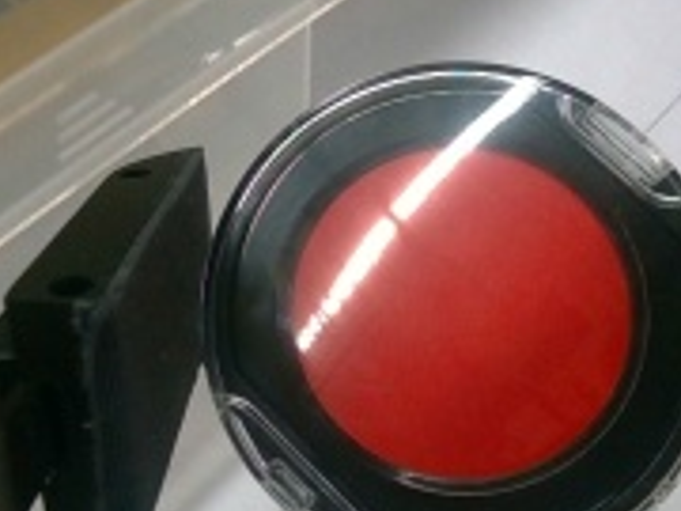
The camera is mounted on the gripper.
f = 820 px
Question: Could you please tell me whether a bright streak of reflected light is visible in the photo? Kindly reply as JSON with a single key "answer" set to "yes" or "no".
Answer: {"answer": "yes"}

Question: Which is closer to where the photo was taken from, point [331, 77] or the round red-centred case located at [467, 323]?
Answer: The round red-centred case located at [467, 323]

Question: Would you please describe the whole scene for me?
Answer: A round black case with a glossy clear cover and a red disc in its centre fills much of the view. A black gripper finger is beside it on the left. Behind them are a pale surface and what looks like the edge of a translucent plastic container at the upper left.

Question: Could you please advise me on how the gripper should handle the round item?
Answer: Grip it gently by its outer rim, avoiding pressure on the glossy cover.

